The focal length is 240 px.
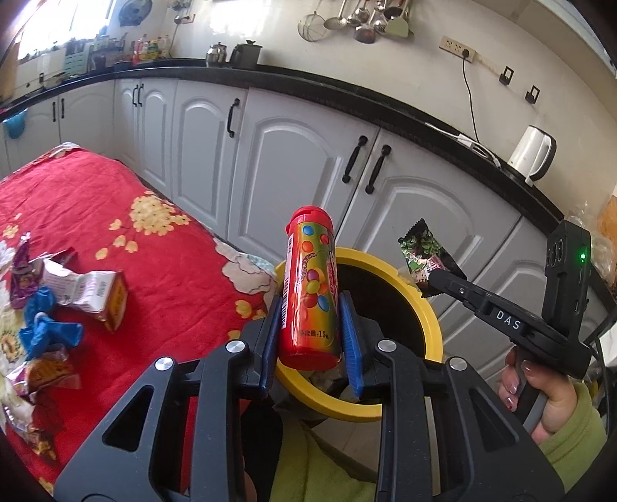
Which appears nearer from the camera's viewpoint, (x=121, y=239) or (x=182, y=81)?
(x=121, y=239)

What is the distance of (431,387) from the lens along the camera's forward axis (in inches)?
2.43

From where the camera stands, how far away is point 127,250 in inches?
8.08

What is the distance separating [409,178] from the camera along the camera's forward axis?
1.618 ft

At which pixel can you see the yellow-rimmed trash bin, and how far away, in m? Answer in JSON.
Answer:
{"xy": [428, 309], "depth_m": 0.343}

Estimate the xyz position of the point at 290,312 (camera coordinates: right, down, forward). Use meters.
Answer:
(-0.008, 0.029, 0.100)

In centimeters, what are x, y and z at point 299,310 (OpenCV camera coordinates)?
(-0.4, 2.8, 9.9)

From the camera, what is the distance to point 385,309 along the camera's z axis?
1.331 feet

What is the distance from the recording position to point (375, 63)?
2.625 feet

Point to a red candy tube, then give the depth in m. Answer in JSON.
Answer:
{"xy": [311, 285], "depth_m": 0.107}

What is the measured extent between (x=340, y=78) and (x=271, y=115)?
0.604 metres

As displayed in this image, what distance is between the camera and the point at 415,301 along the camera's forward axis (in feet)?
1.179

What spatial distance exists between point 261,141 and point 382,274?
49.6 cm

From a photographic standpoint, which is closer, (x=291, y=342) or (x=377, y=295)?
(x=291, y=342)

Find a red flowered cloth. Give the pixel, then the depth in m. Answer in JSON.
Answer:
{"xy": [135, 239], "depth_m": 0.217}

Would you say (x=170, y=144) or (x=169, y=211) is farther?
(x=170, y=144)

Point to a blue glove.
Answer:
(44, 320)

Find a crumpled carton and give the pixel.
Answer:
[93, 297]

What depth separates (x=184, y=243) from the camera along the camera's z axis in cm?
23.3

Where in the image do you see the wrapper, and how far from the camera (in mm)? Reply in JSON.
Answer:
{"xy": [422, 253], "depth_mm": 212}

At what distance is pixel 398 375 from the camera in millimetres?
61

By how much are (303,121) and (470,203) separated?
451 mm

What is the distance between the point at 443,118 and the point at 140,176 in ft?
5.262
